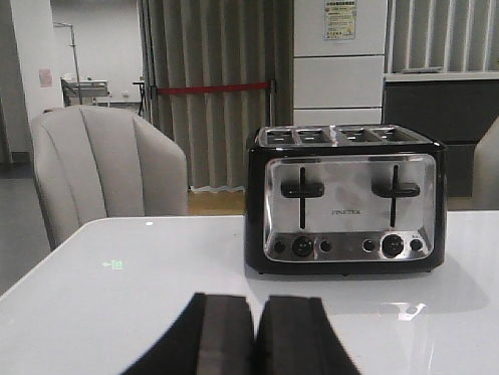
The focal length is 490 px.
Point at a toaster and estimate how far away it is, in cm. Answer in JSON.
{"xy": [347, 198], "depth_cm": 62.2}
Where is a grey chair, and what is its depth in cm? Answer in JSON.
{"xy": [105, 170], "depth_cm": 162.0}
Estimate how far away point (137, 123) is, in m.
1.679
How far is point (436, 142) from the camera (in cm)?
61.6
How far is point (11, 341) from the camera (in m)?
0.523
